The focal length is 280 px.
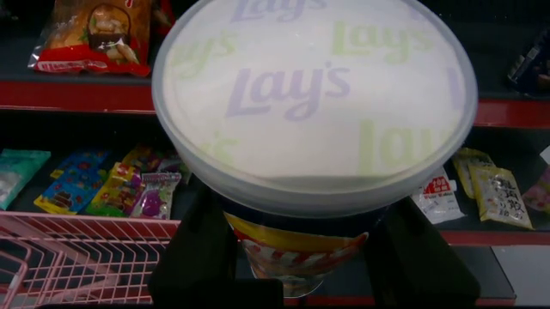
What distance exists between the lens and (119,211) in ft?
2.294

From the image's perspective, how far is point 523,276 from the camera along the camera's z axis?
1151 mm

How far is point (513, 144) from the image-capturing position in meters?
0.921

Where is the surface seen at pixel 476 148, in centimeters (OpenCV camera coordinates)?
(65.7, -4.1, 92.2)

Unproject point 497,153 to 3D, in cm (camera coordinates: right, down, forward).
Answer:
(71.7, -2.6, 91.2)

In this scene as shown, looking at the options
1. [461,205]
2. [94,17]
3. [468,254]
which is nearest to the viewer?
[94,17]

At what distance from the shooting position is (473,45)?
522 millimetres

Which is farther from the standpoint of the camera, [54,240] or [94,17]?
[54,240]

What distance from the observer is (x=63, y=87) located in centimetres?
39.8

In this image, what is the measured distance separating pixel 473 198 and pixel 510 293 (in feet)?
1.842

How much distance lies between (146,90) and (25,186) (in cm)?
67.8

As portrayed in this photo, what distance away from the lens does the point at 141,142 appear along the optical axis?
86.8 centimetres

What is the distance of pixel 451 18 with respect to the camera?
593mm

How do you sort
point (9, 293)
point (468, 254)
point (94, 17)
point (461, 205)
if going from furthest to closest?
point (468, 254)
point (461, 205)
point (9, 293)
point (94, 17)

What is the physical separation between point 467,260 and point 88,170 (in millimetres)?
1392

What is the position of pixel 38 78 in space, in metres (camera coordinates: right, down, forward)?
(-0.352, -0.121, 0.397)

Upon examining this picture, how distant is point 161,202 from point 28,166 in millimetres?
448

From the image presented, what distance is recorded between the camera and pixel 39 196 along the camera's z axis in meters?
0.722

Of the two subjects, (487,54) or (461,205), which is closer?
(487,54)

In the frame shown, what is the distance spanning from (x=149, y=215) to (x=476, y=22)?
0.869 m

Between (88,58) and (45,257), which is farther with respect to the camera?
(45,257)

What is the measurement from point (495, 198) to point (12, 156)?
4.612 ft

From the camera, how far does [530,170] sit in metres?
0.880
